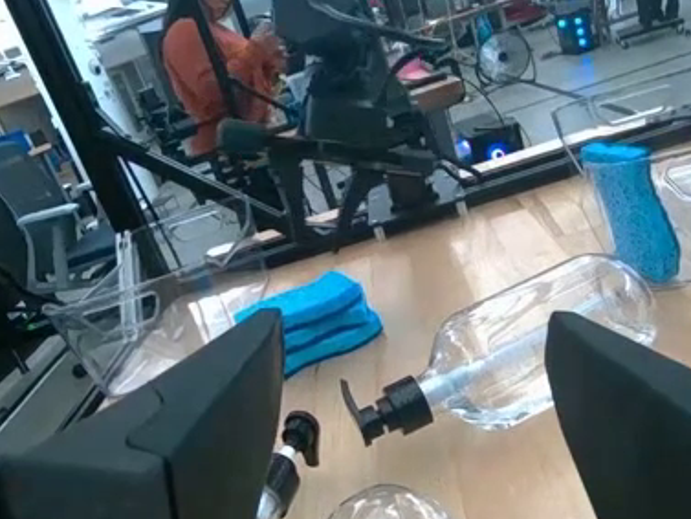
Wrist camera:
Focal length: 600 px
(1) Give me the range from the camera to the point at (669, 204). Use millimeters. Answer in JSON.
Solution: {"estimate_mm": 440}
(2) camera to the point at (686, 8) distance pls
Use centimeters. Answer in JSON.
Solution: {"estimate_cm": 457.0}
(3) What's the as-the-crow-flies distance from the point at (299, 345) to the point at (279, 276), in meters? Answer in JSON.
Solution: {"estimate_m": 0.265}
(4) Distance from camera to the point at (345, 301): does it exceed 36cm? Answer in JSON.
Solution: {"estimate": true}
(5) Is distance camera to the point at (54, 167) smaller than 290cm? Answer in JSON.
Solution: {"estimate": false}
